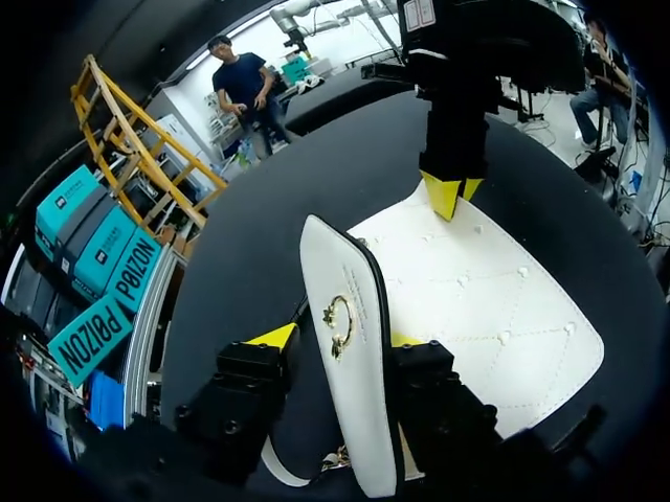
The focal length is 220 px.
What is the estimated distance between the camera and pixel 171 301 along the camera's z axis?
3.034 feet

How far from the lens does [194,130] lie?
3.59 meters

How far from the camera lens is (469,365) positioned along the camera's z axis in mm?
111

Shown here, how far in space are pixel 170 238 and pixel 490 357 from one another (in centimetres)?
117.0

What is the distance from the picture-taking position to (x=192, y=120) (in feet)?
11.55

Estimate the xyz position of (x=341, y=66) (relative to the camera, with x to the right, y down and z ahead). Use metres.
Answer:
(0.145, -3.712, 3.366)

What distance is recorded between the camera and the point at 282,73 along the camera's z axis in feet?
11.17

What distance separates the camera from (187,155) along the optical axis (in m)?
1.33

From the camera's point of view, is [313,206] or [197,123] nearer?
[313,206]

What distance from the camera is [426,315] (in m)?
0.14

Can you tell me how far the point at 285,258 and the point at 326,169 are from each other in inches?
7.64

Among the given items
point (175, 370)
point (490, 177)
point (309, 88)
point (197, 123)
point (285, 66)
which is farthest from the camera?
point (197, 123)

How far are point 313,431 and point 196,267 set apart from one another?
41.7 centimetres

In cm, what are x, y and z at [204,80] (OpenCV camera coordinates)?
(-287.8, -374.9, 317.2)

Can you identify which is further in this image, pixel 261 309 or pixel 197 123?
pixel 197 123

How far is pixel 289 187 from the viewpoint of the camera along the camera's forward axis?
412mm

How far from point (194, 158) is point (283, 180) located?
1468 millimetres
